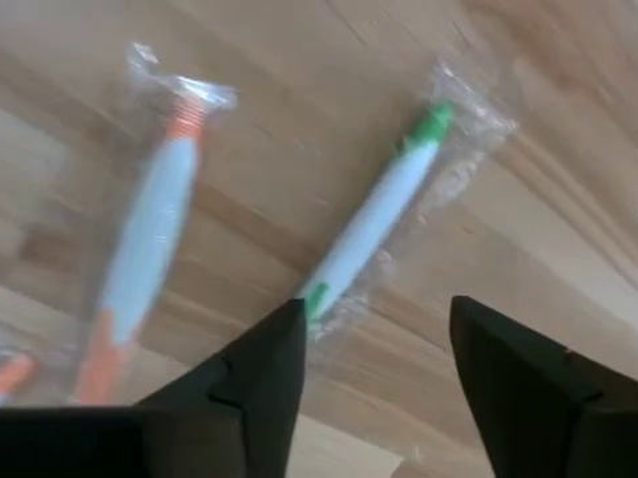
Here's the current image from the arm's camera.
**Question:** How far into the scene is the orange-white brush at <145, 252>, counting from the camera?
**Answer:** 120 mm

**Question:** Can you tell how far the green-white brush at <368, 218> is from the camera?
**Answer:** 126 mm

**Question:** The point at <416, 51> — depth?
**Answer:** 114 mm

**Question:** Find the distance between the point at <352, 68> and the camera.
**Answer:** 113 mm

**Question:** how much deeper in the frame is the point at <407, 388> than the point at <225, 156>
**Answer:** 33 mm

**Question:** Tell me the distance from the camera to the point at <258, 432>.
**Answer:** 66 mm

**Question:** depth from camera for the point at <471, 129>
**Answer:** 123 mm

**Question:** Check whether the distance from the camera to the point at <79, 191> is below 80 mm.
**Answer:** no

